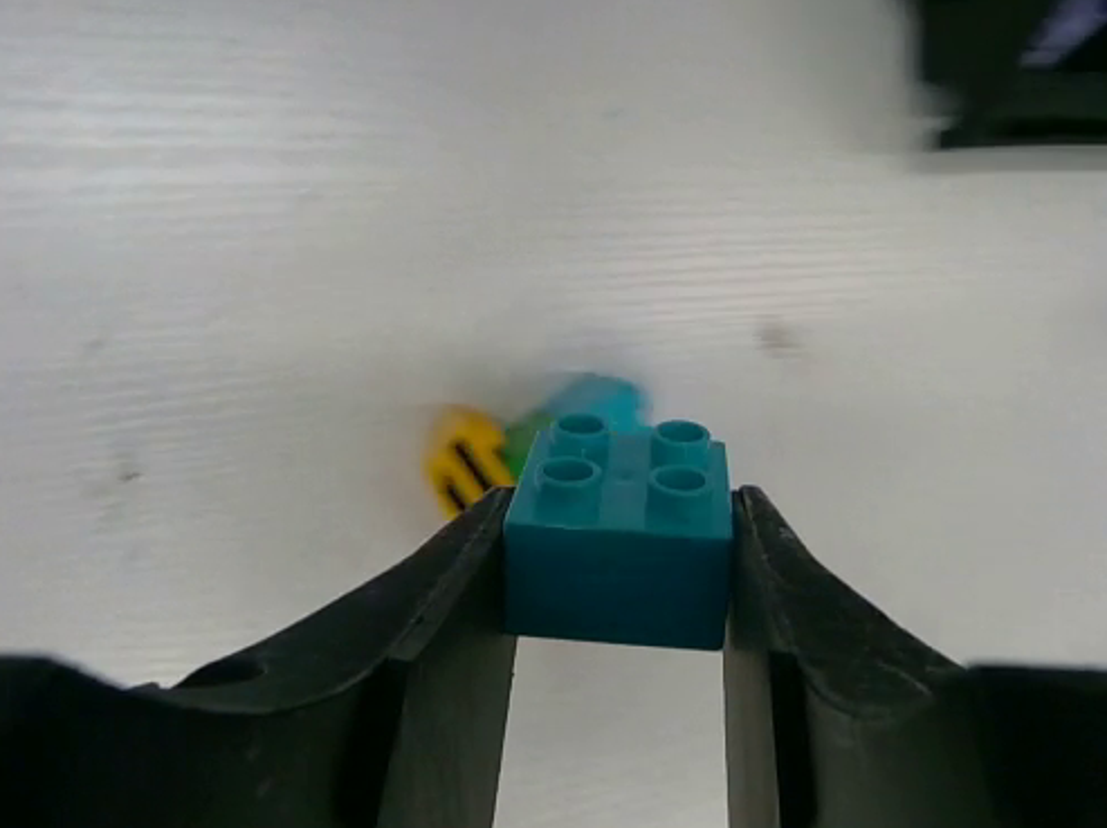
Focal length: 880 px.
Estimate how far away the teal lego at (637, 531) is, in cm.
11.7
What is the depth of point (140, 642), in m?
0.230
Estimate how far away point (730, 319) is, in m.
0.267
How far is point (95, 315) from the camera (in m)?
0.213
